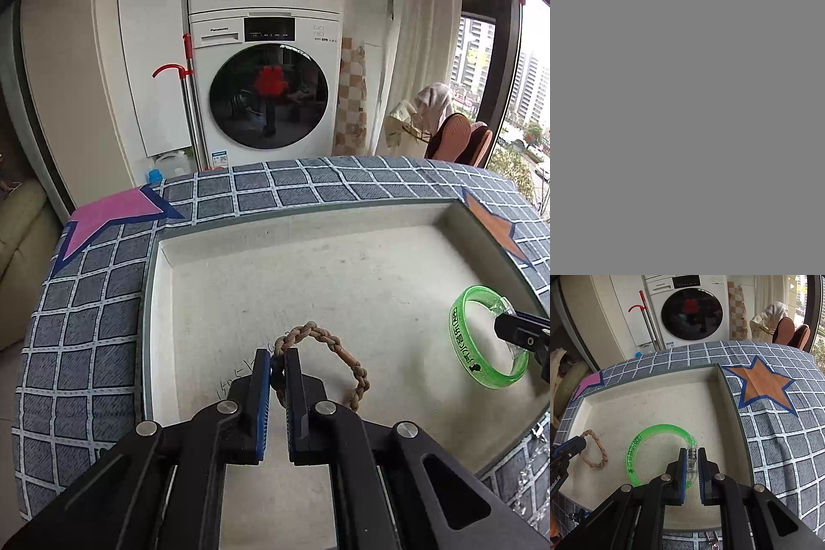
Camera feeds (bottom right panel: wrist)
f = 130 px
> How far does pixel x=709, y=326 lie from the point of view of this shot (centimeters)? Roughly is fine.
91 centimetres.
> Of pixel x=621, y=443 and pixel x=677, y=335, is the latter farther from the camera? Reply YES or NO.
YES.
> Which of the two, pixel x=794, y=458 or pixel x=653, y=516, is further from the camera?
Pixel x=794, y=458.
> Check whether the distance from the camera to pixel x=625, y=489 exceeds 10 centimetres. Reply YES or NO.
NO.
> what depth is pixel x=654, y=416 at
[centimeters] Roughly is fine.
19 centimetres.
